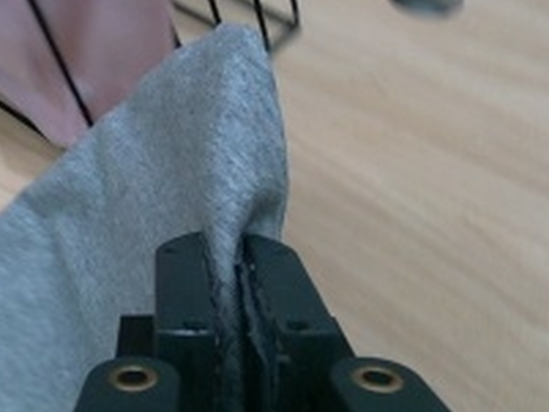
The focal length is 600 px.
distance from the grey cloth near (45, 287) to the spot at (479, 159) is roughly 22.2 cm
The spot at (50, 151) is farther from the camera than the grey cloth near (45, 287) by 5.5 cm.
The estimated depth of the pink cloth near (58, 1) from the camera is 23.8 cm.
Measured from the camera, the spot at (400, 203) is 29.6 cm away.
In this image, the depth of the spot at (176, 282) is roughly 8.9 cm.
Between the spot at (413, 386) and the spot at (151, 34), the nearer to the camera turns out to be the spot at (413, 386).
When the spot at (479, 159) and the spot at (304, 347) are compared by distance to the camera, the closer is the spot at (304, 347).
